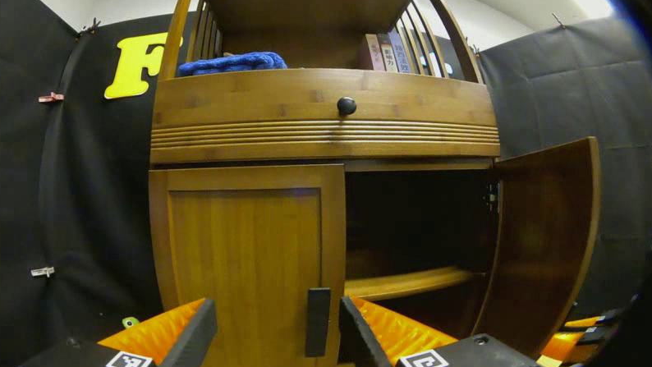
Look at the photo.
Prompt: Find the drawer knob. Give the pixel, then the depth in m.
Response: <346, 106>, 0.326 m

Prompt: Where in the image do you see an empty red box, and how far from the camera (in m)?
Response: can't see any empty red box

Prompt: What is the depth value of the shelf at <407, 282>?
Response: 0.389 m

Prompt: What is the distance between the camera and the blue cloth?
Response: 0.368 m

